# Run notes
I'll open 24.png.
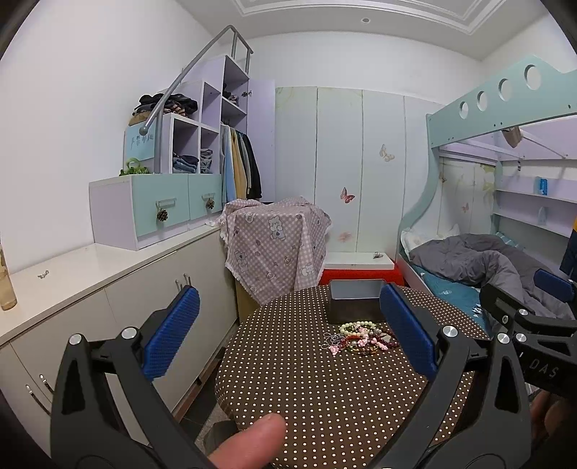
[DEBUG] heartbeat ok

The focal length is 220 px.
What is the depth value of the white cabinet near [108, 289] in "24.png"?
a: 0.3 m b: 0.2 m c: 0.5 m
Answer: c
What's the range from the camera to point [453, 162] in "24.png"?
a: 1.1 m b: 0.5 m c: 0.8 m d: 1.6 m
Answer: d
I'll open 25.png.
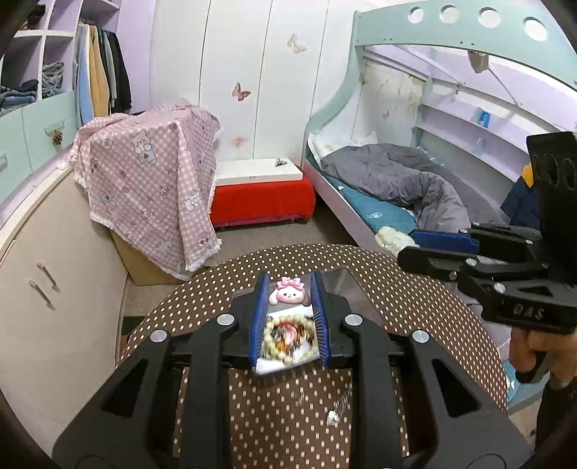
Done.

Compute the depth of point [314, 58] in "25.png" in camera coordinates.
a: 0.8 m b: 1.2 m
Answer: b
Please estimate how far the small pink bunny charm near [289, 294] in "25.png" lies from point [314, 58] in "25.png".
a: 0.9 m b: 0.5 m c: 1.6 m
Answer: c
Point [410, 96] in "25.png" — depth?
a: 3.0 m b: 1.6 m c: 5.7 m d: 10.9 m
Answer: b
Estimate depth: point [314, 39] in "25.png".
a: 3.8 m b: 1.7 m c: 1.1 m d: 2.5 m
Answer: c
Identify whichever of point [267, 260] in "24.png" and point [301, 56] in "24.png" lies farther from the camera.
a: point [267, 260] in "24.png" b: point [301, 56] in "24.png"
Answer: b
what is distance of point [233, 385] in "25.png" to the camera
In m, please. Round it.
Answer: 0.2 m
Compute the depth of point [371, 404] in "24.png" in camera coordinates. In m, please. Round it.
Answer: 0.2 m
